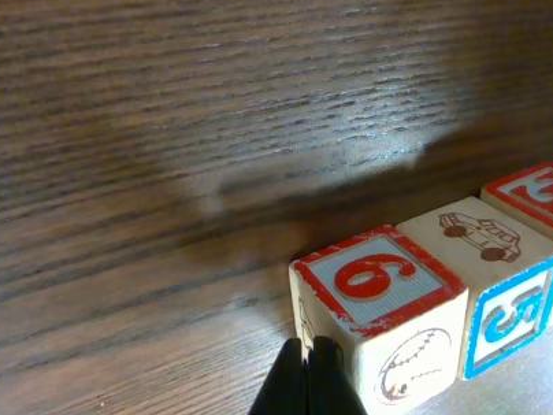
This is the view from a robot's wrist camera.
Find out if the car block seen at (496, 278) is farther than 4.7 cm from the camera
Yep
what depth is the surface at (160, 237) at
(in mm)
90 mm
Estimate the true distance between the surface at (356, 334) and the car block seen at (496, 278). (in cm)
3.6 cm
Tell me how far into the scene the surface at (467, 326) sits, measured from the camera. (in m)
0.097 m
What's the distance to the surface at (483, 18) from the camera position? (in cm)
9.9 cm
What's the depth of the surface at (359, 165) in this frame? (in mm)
103 mm
